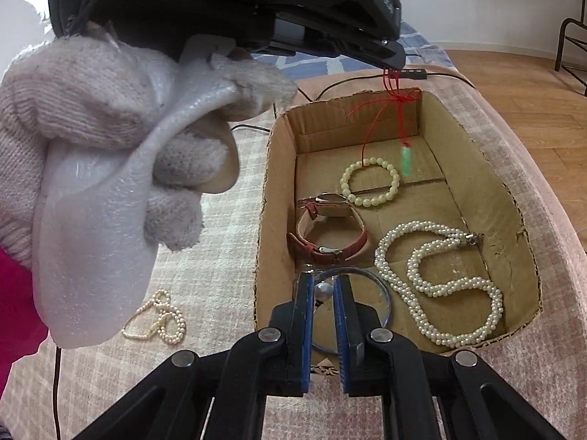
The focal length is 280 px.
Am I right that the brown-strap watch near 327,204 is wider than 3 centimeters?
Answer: Yep
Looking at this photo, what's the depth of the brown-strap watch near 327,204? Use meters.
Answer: 0.240 meters
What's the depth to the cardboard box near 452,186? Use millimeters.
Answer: 245 millimeters
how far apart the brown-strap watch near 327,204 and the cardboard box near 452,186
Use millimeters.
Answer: 123 millimeters
